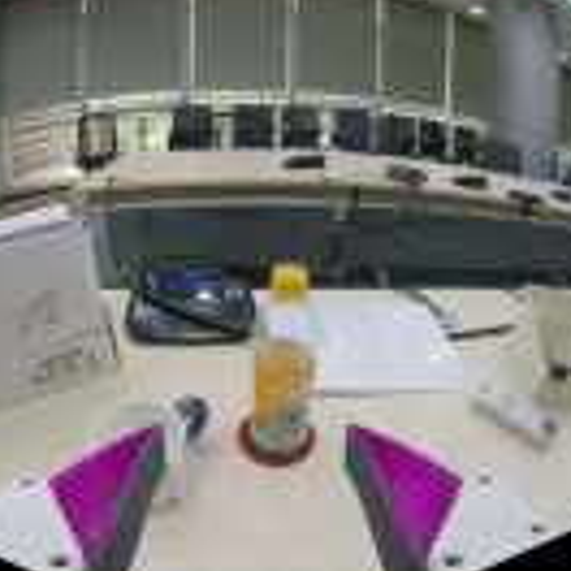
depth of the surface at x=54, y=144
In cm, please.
about 407.8 centimetres
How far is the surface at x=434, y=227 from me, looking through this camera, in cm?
about 189.7 centimetres
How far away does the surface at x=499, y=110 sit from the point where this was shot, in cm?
about 361.4 centimetres
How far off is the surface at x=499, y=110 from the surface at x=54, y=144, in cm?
about 565.7 centimetres
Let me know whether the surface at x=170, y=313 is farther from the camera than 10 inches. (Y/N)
Y
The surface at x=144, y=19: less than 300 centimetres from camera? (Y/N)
N
